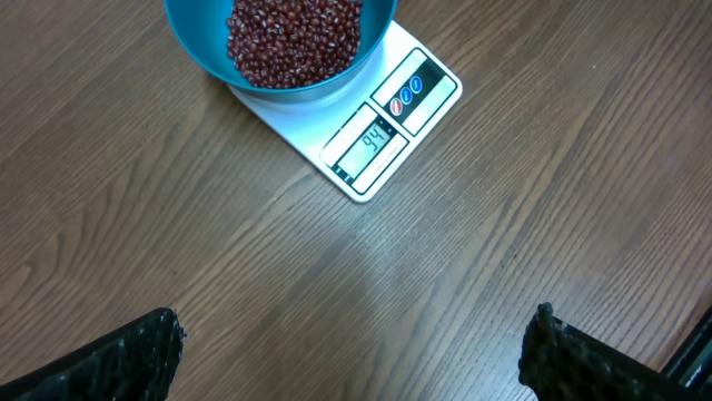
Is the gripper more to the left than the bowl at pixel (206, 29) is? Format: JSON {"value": false}
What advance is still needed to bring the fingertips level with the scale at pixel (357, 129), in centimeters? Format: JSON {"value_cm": 25.2}
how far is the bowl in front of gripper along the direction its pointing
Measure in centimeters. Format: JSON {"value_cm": 24.9}
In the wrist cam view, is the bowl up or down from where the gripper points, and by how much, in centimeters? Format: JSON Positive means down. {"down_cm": -7.0}
